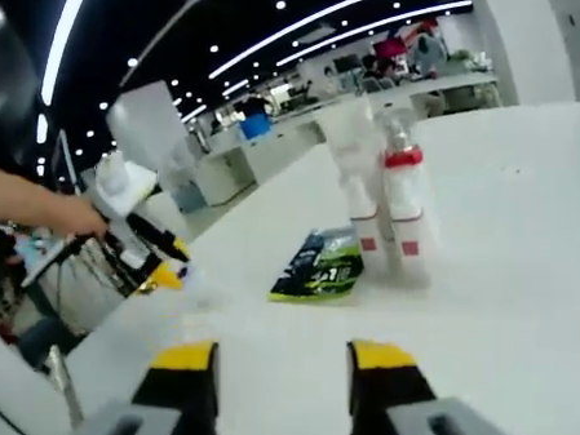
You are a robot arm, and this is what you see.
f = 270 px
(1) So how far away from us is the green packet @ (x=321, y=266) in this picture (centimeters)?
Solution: approx. 34.8 cm
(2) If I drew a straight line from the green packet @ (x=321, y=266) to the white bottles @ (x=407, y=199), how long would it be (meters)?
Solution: approx. 0.166 m
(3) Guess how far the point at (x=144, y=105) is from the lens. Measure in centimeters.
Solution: approx. 391.2 cm
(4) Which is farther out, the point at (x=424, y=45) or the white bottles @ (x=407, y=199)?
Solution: the point at (x=424, y=45)
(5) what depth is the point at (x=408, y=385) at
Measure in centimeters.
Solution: approx. 6.8 cm
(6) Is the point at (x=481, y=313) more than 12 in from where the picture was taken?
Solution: no
